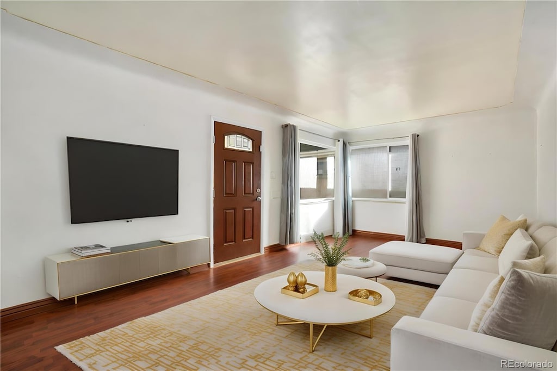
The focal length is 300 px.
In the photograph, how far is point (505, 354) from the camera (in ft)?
4.06

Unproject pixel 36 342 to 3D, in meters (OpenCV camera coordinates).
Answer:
(-1.87, 1.22, 2.35)

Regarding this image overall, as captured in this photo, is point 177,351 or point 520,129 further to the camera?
point 520,129

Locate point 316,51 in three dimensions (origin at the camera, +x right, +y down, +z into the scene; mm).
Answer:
(371, -1310, 2975)

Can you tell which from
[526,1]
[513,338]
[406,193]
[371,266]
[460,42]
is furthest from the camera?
[406,193]

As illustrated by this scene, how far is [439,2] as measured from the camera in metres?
2.16

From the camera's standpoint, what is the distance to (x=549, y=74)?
10.6 ft

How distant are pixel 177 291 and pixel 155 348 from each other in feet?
4.17

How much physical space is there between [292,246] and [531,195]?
427 centimetres

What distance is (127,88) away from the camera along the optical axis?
362 cm

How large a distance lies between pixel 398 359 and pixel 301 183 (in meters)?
5.14

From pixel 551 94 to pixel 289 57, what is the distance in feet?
10.8

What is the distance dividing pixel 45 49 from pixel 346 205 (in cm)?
614

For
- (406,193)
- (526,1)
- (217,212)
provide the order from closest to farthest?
(526,1)
(217,212)
(406,193)

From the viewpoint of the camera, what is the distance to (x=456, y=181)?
236 inches

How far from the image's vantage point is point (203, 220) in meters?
4.52

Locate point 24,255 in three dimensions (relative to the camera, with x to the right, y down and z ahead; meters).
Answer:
(-2.41, 0.66, 2.88)

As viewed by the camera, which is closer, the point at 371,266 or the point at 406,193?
the point at 371,266

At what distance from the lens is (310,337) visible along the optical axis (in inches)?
85.1

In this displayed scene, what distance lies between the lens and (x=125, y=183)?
11.8 feet

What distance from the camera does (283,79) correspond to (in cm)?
375

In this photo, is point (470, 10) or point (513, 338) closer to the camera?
point (513, 338)

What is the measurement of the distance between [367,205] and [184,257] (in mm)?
4762
